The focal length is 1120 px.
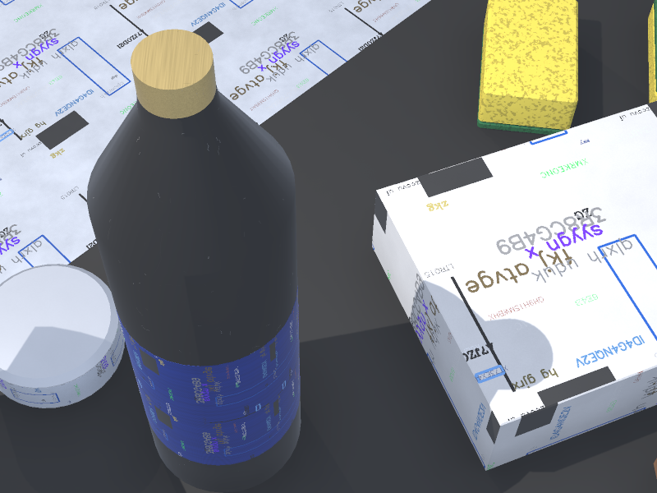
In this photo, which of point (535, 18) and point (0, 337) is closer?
point (0, 337)

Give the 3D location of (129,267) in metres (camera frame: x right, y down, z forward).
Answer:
(-0.081, 0.009, 0.456)

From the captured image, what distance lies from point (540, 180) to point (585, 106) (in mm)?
142

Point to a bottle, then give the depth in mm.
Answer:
[202, 269], 448 mm

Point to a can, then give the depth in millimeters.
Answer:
(57, 335), 658 millimeters

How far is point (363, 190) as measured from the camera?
764 millimetres

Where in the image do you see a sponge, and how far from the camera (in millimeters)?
(529, 66), 776 millimeters

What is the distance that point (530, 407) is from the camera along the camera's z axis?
605 mm

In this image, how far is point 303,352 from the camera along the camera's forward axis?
69.3 centimetres

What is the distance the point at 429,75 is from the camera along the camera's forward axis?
82.3 cm

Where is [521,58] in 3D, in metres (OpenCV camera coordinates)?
(0.134, -0.131, 0.780)

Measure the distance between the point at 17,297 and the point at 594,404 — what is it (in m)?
0.34

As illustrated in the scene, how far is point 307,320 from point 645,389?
208mm

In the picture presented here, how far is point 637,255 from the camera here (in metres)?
0.66

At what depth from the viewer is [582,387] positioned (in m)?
0.61

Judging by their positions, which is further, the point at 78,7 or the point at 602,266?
the point at 78,7

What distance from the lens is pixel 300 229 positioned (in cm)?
74.5

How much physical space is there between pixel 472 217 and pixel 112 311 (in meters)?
0.22

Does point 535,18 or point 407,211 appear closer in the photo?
point 407,211

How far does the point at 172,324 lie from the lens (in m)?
0.48
